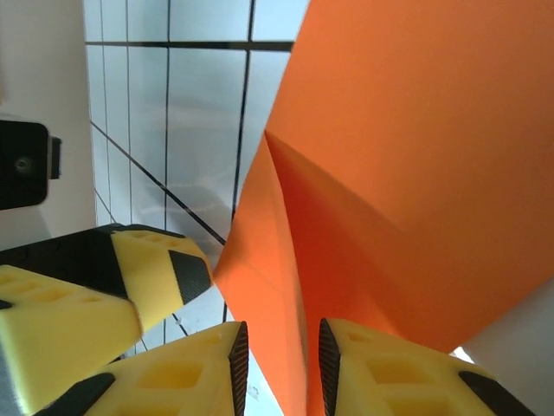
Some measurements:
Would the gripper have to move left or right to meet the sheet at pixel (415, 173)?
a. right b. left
a

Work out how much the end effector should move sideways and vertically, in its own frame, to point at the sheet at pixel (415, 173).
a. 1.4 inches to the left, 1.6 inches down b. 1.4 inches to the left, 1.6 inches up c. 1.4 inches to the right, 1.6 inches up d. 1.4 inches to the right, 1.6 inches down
c

